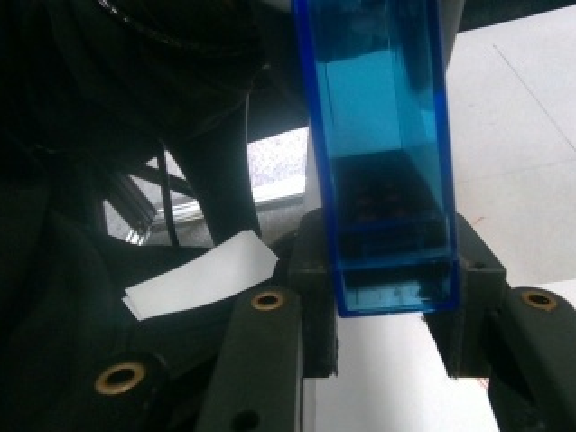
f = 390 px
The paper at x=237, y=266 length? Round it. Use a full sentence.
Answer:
At its longest, the paper at x=237, y=266 measures roughly 0.10 m.
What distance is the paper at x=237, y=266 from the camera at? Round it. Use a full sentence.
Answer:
From the viewpoint of this photo, the paper at x=237, y=266 is 0.30 m away.
